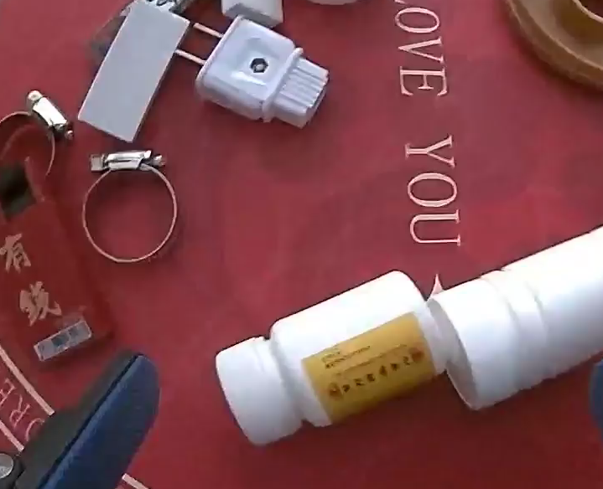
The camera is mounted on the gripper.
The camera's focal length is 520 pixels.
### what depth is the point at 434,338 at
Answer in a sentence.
Measured from the camera, the point at 434,338 is 144 mm away.

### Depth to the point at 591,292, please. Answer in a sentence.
The point at 591,292 lies at roughly 137 mm from the camera.

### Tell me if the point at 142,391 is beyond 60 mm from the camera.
Yes.

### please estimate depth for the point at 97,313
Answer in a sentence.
The picture puts the point at 97,313 at a depth of 168 mm.

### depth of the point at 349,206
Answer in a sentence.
The point at 349,206 has a depth from the camera of 181 mm.

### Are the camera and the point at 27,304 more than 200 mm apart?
No.

